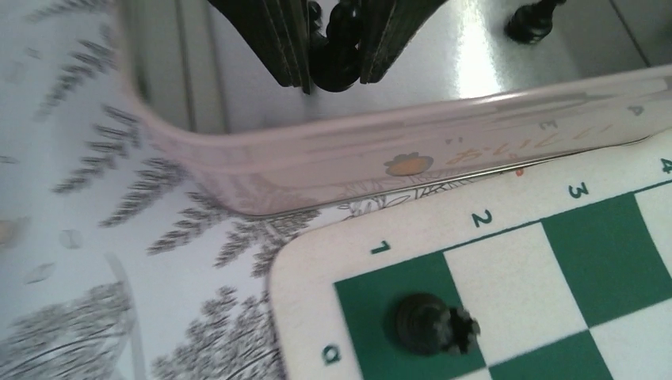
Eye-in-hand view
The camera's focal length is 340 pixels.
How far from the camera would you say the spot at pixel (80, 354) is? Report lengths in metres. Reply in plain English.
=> Looking through the camera, the spot at pixel (80, 354) is about 0.096 metres away.
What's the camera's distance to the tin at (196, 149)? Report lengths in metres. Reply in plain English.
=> From where the picture was taken, the tin at (196, 149) is about 0.062 metres away.
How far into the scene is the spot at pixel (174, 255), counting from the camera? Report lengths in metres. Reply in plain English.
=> The depth of the spot at pixel (174, 255) is 0.106 metres.
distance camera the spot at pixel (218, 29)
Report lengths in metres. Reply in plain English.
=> Measured from the camera, the spot at pixel (218, 29) is 0.128 metres away.
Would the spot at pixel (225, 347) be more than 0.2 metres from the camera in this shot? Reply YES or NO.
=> NO.
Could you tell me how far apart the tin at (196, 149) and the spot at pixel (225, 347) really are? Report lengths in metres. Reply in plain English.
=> In the real scene, the tin at (196, 149) and the spot at pixel (225, 347) are separated by 0.066 metres, point to point.
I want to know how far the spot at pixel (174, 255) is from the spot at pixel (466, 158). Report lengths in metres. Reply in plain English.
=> The straight-line distance between the spot at pixel (174, 255) and the spot at pixel (466, 158) is 0.094 metres.
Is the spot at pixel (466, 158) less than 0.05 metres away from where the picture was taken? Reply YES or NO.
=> NO.
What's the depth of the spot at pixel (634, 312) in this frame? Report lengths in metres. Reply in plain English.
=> The spot at pixel (634, 312) lies at roughly 0.110 metres from the camera.
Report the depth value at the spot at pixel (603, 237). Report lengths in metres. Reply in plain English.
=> From the viewpoint of this photo, the spot at pixel (603, 237) is 0.117 metres away.
